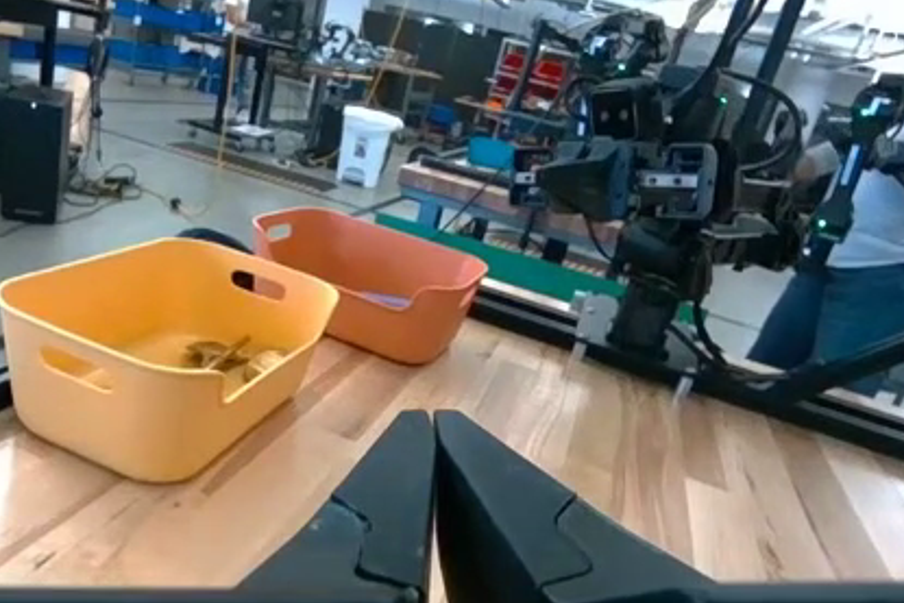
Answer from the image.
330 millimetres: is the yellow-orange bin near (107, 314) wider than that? No
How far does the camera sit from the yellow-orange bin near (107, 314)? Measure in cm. 48.9 centimetres
